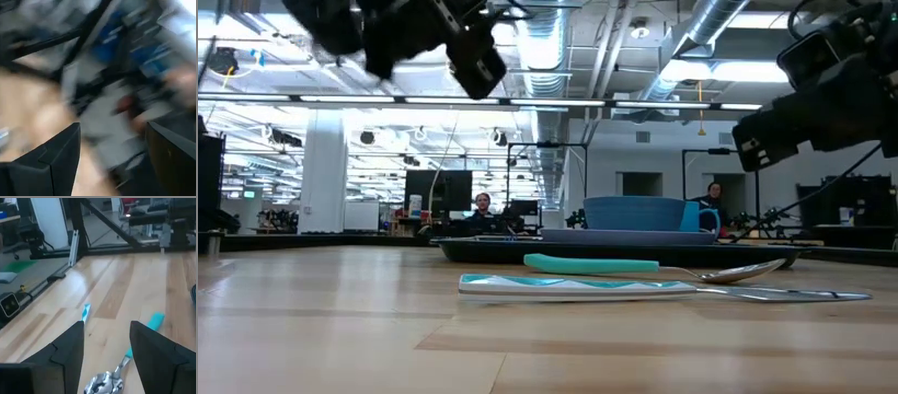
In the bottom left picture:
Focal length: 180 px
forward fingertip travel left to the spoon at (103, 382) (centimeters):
6
